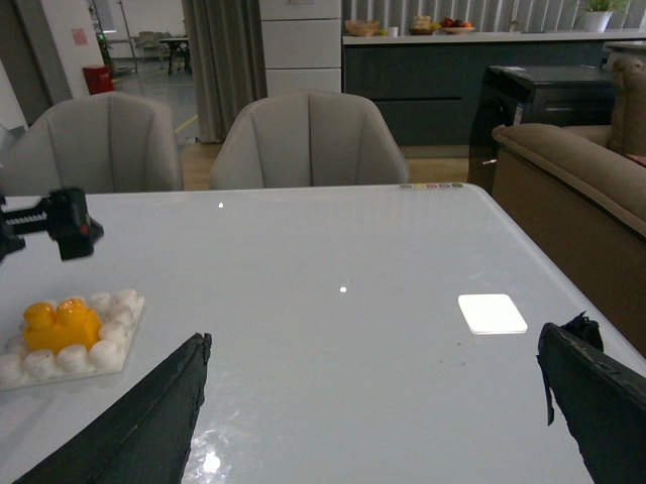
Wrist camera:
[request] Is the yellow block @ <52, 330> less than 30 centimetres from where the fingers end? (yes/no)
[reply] no
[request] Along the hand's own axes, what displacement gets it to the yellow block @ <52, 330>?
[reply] left 29.8 centimetres, down 22.1 centimetres, forward 24.7 centimetres
